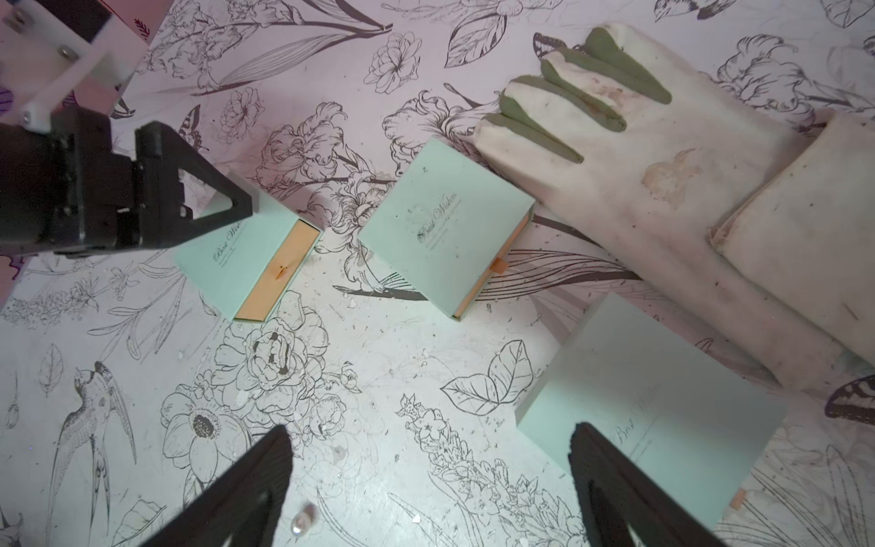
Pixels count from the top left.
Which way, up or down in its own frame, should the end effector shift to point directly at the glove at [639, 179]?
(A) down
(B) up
B
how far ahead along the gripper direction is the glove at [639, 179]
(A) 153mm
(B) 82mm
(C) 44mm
A
